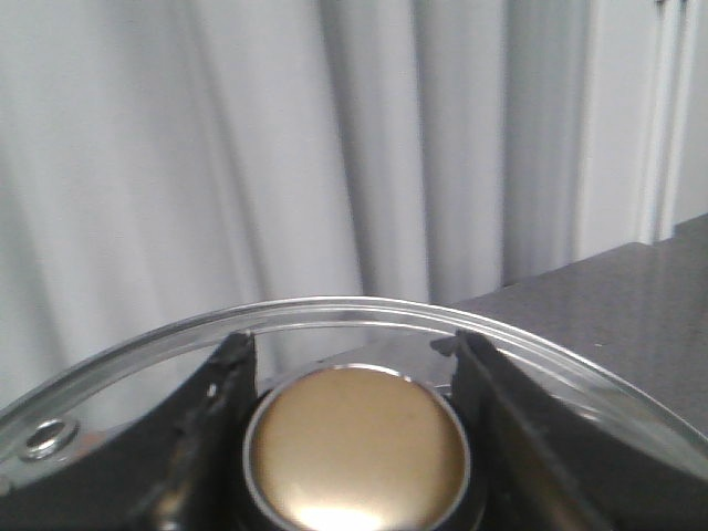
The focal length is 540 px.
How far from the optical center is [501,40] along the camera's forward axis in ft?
2.089

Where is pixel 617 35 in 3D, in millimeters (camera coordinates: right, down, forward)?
(351, -276, 734)

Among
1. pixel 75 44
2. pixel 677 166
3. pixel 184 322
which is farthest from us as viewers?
pixel 677 166

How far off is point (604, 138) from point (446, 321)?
0.661 meters

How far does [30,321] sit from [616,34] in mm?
771

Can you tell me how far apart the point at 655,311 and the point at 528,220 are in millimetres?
197

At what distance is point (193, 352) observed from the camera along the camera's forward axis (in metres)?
0.218

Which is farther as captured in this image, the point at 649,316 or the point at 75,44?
the point at 649,316

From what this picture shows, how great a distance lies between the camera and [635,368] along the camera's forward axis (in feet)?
1.889

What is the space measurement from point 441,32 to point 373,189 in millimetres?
190

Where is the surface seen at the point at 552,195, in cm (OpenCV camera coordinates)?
(28.2, -6.8, 78.0)

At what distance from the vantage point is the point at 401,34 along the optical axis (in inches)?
22.37

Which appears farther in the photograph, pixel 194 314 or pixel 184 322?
pixel 194 314

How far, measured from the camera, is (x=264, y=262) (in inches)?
22.88

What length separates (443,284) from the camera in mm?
727

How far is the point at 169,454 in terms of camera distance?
0.068 metres

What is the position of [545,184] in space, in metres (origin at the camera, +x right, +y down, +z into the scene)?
(0.269, -0.083, 0.769)

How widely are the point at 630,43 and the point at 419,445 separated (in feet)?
2.651

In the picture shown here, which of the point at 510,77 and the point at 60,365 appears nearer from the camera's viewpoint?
the point at 60,365

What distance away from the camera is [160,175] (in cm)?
49.6

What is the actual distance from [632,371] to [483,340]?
0.543m

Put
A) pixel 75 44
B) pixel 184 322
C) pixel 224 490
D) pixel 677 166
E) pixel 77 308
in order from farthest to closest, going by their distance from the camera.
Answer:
pixel 677 166, pixel 77 308, pixel 75 44, pixel 184 322, pixel 224 490

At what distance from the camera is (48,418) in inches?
7.80
